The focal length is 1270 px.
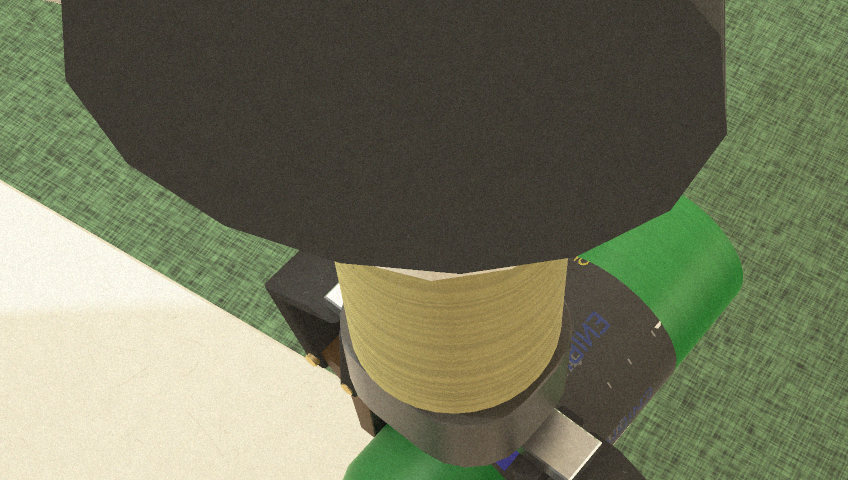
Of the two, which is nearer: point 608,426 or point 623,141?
point 623,141

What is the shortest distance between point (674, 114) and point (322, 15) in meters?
0.05

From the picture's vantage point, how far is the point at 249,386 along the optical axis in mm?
576

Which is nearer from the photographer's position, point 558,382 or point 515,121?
point 515,121

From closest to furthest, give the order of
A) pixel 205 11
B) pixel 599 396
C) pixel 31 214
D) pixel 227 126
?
pixel 205 11, pixel 227 126, pixel 599 396, pixel 31 214

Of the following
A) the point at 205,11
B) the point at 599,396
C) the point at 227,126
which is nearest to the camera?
the point at 205,11

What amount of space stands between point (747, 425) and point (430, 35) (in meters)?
1.38

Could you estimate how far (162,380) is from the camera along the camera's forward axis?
0.58m

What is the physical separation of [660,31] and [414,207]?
0.172ft

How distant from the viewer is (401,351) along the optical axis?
280 mm

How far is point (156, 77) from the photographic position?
0.17 meters

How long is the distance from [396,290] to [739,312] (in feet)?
4.39

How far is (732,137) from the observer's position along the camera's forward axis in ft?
5.48

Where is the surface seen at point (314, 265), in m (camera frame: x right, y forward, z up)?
(-0.032, 0.373, -0.007)

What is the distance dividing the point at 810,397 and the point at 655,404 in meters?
0.18

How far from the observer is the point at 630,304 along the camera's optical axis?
40.9 cm

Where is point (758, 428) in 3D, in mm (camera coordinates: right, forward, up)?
(384, 1458, -216)

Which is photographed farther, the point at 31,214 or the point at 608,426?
the point at 31,214

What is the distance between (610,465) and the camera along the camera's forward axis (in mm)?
331

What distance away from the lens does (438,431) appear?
1.016 ft

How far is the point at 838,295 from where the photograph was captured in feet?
5.08

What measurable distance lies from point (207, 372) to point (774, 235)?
3.764ft

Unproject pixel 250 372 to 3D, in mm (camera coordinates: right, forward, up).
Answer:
(-79, 580, -60)
